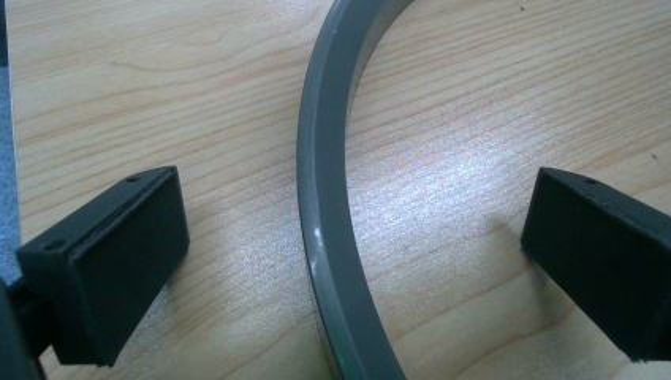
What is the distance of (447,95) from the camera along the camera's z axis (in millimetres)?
116

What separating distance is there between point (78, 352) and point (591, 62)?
0.17 m

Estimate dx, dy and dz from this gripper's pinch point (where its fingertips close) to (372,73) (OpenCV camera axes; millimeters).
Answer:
(8, -35, 10)

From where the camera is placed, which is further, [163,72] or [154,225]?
[163,72]

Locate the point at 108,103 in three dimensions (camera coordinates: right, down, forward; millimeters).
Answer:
(-74, -28, 111)

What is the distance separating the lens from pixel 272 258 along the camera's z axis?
94mm

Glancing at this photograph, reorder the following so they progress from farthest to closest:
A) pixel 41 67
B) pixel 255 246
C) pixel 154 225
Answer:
pixel 41 67 > pixel 255 246 > pixel 154 225

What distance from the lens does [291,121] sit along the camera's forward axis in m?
0.11

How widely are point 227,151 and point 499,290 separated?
0.288 ft

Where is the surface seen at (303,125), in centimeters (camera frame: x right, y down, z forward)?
(-0.8, -1.6, 8.4)

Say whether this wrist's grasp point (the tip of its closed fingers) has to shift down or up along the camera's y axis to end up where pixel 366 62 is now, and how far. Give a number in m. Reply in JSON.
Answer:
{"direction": "up", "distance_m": 0.038}

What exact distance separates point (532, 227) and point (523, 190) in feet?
0.07

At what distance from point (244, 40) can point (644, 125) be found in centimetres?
14.0

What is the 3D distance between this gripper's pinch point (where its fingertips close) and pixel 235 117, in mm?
41

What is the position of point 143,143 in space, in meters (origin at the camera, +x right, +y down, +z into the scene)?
(-0.060, -0.015, 0.106)

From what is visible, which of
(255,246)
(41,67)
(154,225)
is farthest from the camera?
(41,67)

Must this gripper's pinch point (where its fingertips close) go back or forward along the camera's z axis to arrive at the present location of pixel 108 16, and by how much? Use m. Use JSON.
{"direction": "forward", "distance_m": 0.018}

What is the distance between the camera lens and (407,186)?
10.2 centimetres

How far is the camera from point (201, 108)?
111mm

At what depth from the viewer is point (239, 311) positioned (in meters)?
0.09

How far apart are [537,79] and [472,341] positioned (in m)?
0.09

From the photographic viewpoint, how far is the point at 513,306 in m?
0.09

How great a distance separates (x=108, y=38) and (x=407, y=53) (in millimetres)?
107

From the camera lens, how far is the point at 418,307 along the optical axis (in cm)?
8.9

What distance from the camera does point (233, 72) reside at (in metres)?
0.12

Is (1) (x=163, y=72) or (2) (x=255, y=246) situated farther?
(1) (x=163, y=72)

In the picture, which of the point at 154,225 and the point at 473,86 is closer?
the point at 154,225
